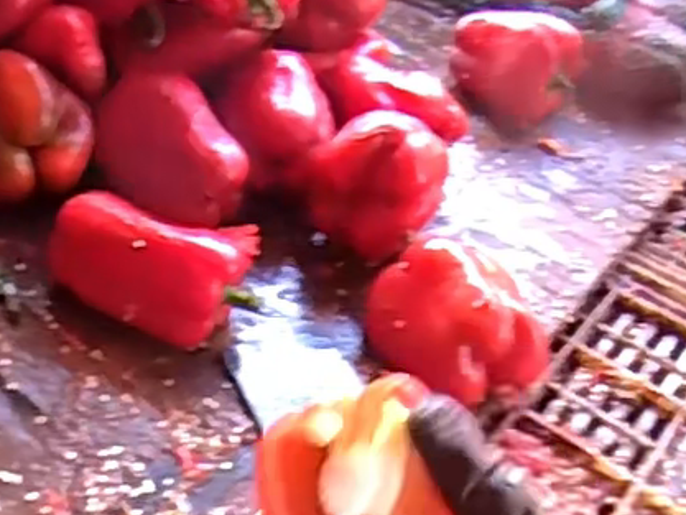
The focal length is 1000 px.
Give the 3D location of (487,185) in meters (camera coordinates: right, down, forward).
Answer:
(0.113, -0.058, 0.800)

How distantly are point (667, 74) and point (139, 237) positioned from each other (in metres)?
0.54

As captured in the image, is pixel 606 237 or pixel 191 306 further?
pixel 606 237

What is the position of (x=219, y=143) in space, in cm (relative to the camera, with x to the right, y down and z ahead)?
(-8.3, -7.7, 66.9)

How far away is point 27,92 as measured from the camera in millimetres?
646

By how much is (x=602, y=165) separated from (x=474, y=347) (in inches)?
12.45

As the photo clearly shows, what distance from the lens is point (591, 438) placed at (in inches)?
26.25

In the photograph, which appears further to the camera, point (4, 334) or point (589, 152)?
point (589, 152)

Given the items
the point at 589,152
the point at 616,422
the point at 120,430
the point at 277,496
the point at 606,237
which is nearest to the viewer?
the point at 277,496

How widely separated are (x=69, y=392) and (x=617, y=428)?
1.147ft

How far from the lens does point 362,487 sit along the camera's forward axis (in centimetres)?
34.0

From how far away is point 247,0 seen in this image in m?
0.70

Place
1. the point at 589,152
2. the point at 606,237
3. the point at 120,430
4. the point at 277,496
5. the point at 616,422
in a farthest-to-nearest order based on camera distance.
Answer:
the point at 589,152 → the point at 606,237 → the point at 616,422 → the point at 120,430 → the point at 277,496

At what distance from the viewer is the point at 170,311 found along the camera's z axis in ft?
1.97

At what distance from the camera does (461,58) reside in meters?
0.90

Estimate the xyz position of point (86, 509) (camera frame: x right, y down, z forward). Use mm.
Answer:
(-135, 132, 527)

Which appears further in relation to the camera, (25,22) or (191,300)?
(25,22)

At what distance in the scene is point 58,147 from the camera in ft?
2.21

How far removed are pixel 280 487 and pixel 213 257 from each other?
0.837ft

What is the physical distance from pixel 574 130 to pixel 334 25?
248 millimetres

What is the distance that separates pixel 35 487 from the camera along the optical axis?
0.53m

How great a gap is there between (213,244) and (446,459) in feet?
1.00

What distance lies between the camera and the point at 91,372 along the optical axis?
0.59m
